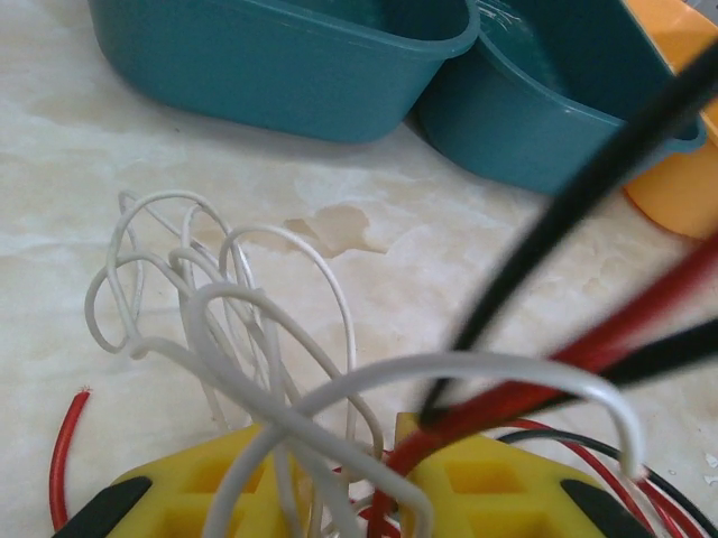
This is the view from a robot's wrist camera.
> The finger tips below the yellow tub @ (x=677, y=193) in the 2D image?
Yes.
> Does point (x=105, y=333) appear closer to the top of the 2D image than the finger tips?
Yes.
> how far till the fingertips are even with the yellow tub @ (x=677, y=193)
Around 20.3 centimetres.
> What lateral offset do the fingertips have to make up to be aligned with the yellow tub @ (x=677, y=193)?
Right 20.4 centimetres.
